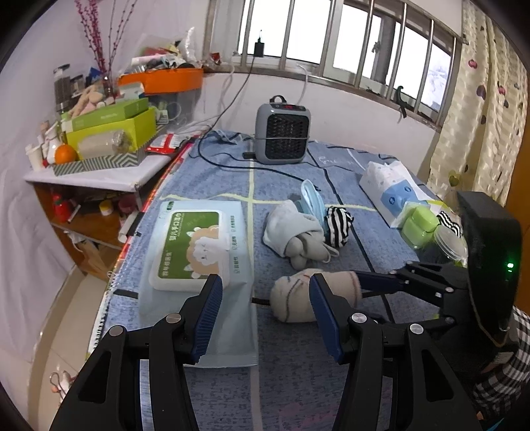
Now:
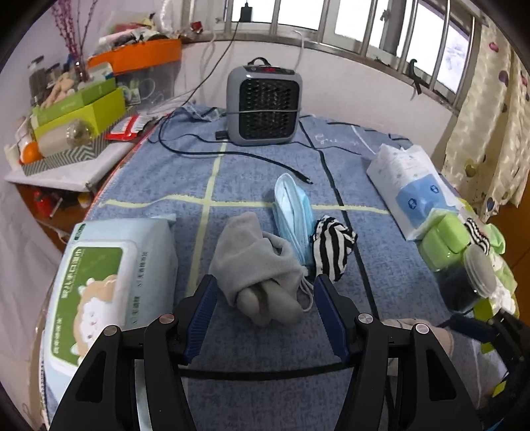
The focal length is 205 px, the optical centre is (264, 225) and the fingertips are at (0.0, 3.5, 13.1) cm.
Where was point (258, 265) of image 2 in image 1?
[299, 224]
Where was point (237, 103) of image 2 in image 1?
[264, 132]
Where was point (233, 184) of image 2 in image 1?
[266, 189]
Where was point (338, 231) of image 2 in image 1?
[342, 211]
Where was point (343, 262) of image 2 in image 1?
[346, 230]
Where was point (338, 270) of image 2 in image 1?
[343, 234]
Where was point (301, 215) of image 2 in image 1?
[318, 205]
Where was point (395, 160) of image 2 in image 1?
[379, 172]
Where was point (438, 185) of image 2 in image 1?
[410, 186]
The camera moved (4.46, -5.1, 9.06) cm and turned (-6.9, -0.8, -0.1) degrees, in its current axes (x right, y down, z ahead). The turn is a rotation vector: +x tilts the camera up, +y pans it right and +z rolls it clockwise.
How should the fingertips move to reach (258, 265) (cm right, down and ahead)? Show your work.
In image 1: (299, 224)
Lens distortion: small
Corrected for the turn = (299, 224) rotated by (6.9, 0.8, 0.1) degrees = (302, 199)
Shift in y = 199 - 265 = -66 px
Pixels from centre = 199 - 225 = -26 px
Depth = (focal length · move down - pixels from centre · move ahead) / shift = (205 · (-5.1) - (-26) · 9.06) / (-66) = (-1045.5 - (-235.56)) / (-66) = -809.94 / (-66) = 12.3 cm
Right of the camera = (x - centre x) · depth / focal length = (258 - 264) · 12.3 / 205 = -0.4 cm
Down from the camera = (y - centre y) · depth / focal length = (265 - 225) · 12.3 / 205 = 2.4 cm
Offset = (right, down, depth) - fingertips = (-0.4, 2.4, 12.3) - (0.0, 3.5, 13.1) = (-0.4, -1.1, -0.8) cm
If I closed now, would that point be between the fingertips? maybe
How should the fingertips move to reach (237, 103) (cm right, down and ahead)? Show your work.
In image 1: (264, 132)
Lens distortion: too large to triangulate
Depth by eye ≈ 25.1 cm
Right of the camera ≈ -3.9 cm
Down from the camera ≈ -17.2 cm
Offset = (right, down, depth) - fingertips = (-3.9, -17.2, 25.1) - (0.0, 3.5, 13.1) = (-3.9, -20.7, 12.0) cm
If I closed now, would that point be between the fingertips? no
